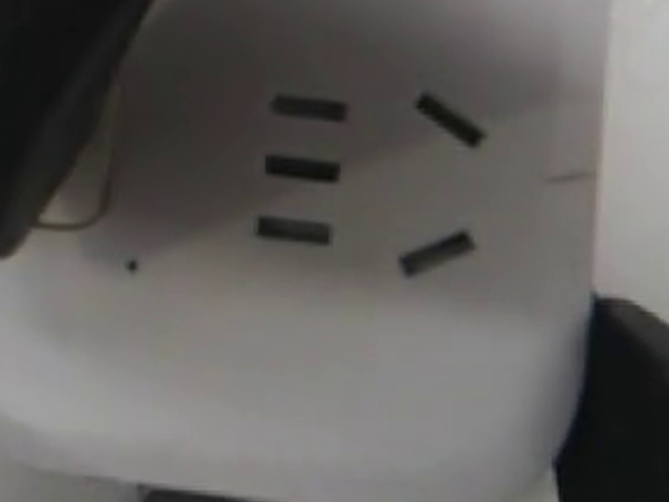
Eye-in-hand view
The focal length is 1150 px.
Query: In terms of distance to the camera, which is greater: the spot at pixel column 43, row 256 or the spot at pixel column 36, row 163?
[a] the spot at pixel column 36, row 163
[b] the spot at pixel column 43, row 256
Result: [b] the spot at pixel column 43, row 256
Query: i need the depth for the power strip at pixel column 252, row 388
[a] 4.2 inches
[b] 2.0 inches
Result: [a] 4.2 inches
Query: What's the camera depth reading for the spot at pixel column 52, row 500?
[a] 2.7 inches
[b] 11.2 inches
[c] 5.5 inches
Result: [c] 5.5 inches
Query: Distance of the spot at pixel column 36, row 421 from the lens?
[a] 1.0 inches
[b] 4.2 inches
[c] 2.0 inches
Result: [b] 4.2 inches
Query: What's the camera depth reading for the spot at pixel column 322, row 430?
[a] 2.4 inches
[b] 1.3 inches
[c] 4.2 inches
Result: [c] 4.2 inches
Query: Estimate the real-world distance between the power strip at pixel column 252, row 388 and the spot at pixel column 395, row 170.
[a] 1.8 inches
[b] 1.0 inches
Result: [b] 1.0 inches
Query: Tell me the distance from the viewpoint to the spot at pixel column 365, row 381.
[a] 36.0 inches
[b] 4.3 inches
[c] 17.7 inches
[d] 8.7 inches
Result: [b] 4.3 inches
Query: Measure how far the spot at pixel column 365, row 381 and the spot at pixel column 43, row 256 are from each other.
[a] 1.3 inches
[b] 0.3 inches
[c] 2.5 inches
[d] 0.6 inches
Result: [a] 1.3 inches
